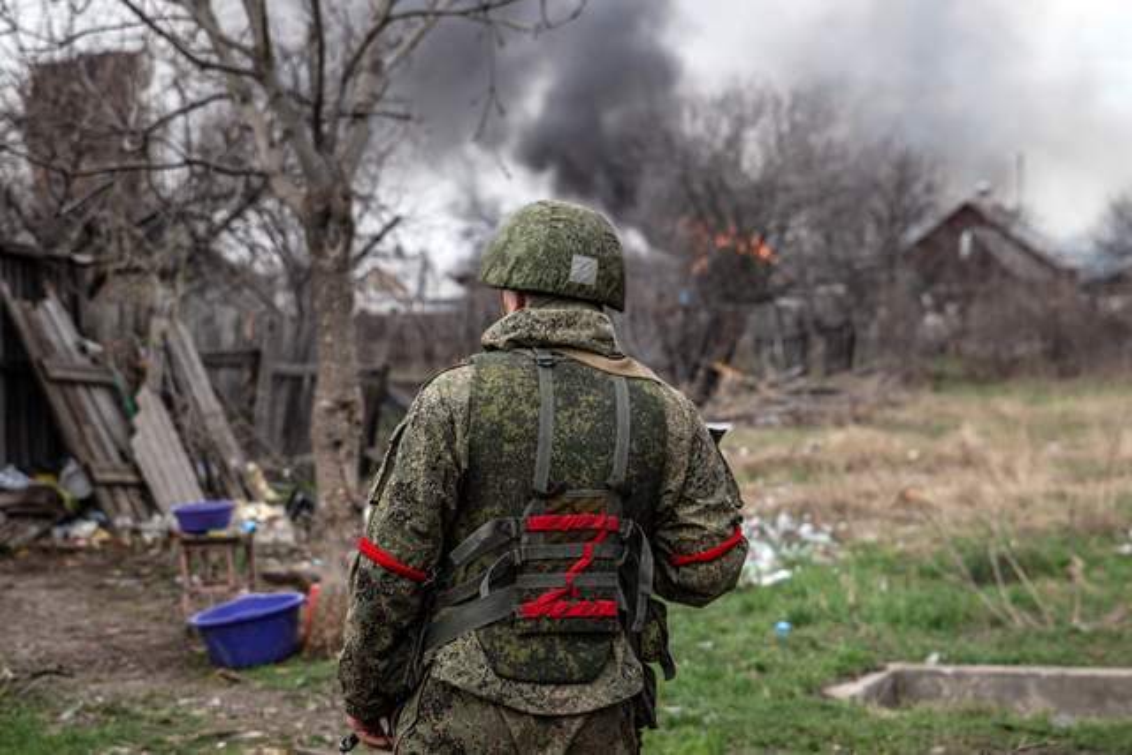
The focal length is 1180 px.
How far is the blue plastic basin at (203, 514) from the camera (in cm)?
699.6
